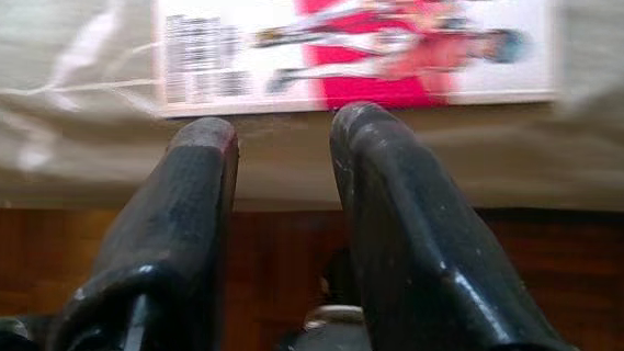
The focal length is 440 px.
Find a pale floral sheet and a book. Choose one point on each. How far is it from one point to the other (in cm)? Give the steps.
Pale floral sheet: at (40, 110), depth ≈ 27.7 cm
Book: at (296, 6), depth ≈ 24.0 cm
Offset in the image plane ≈ 16.9 cm
Depth offset = 27.7 − 24.0 = 3.7 cm
Total distance = √(offset in the image plane² + depth offset²) = √(16.9² + 3.7²) = 17.3 cm
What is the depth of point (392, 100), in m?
0.23
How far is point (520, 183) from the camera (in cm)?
25.2
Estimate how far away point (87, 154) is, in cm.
28.3
